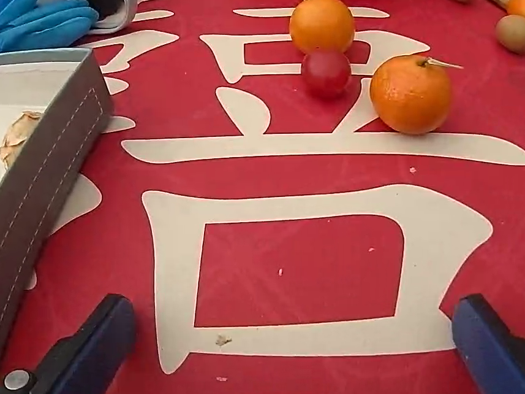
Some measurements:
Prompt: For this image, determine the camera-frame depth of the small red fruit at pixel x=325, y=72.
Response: 15.8cm.

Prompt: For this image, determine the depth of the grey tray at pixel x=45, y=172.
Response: 11.8cm.

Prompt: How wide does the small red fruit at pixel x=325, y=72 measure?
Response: 2.2cm.

